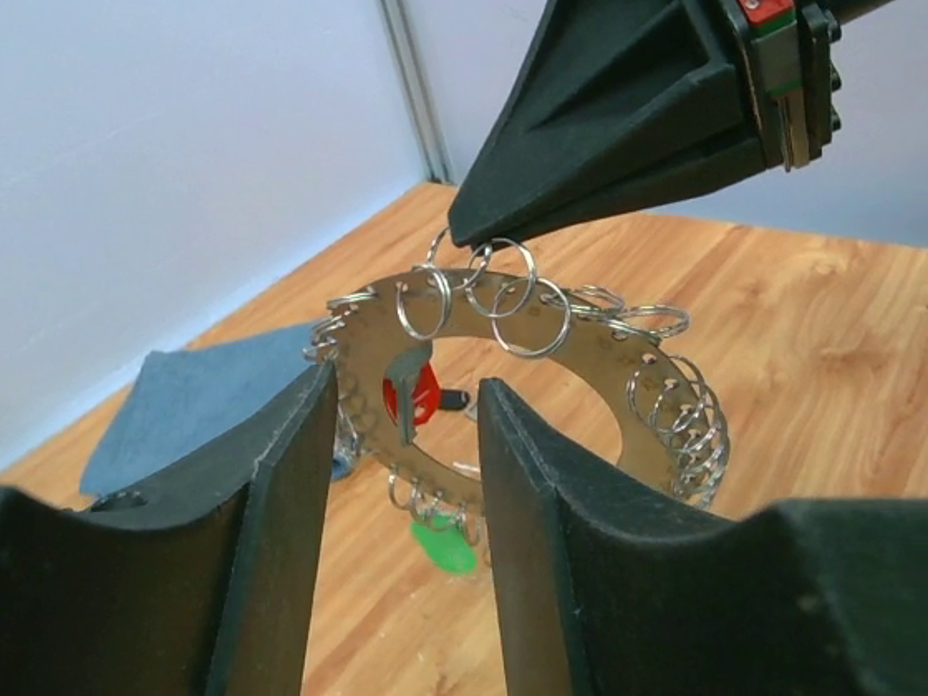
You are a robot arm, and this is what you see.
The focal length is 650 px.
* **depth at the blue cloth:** 61.2 centimetres
